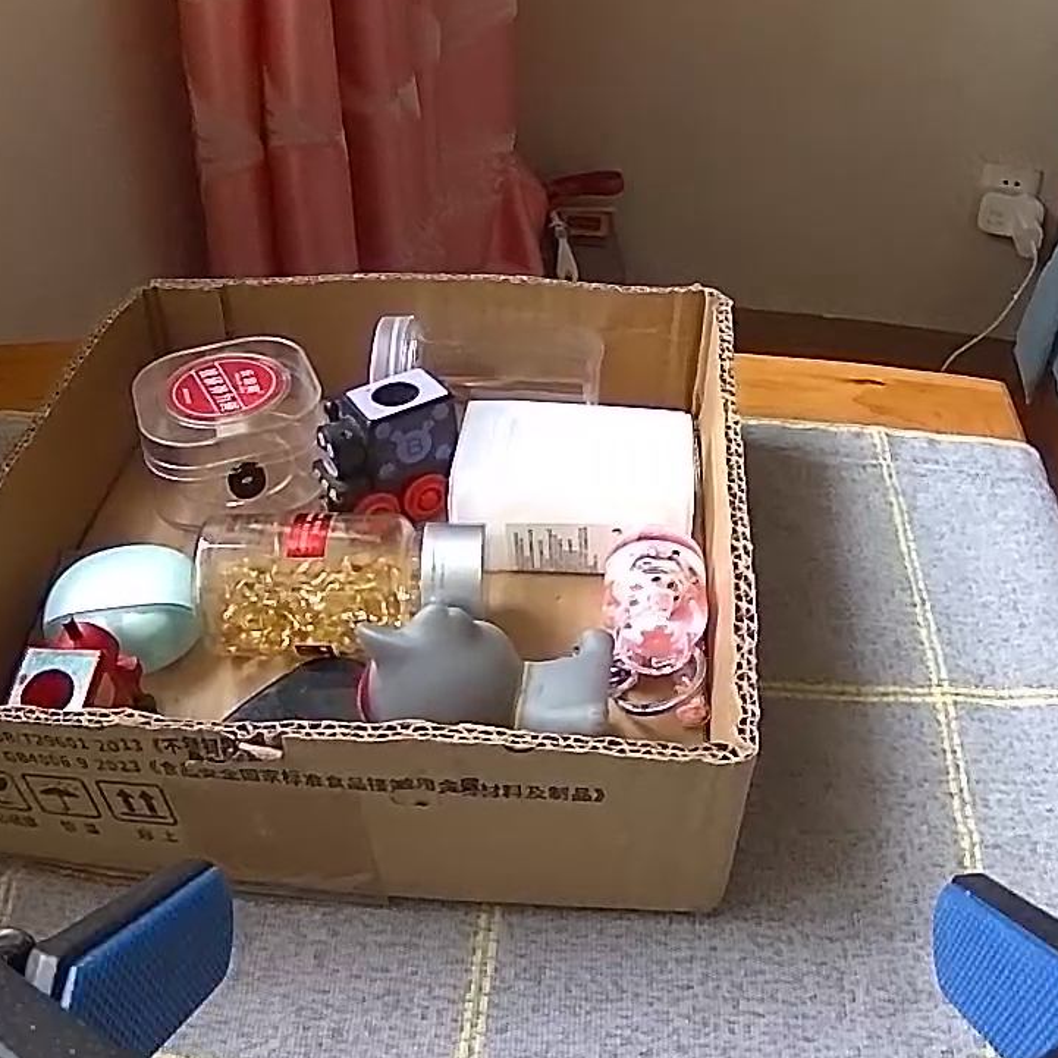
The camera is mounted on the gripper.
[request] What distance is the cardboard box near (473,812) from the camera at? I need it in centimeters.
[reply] 28 cm
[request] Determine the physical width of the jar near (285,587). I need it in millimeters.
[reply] 45 mm
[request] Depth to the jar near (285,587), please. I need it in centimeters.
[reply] 34 cm
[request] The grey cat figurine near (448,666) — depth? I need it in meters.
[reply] 0.30 m
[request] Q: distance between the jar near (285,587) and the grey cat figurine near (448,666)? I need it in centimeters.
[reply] 8 cm
